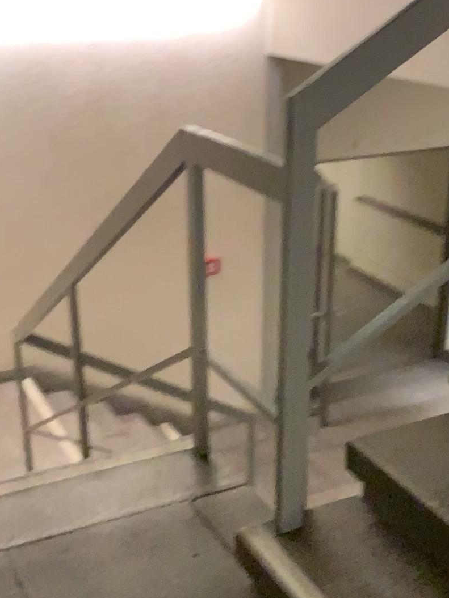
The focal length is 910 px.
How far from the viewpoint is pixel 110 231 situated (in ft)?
9.22

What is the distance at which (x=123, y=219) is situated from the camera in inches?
106

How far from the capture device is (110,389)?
3.19 metres

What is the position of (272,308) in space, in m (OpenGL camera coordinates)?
(0.10, -0.02, -1.83)

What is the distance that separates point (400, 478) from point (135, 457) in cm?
100

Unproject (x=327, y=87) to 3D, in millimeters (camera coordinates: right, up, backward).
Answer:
(186, 381, -1676)

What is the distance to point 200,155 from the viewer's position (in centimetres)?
216

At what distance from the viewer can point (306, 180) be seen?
1.73 metres

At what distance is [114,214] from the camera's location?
2728mm

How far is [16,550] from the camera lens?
222 cm

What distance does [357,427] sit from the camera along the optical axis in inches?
84.5

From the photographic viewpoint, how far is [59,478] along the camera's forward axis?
2.52 meters

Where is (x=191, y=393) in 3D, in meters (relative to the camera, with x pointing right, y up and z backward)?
(-0.09, -0.25, -2.38)
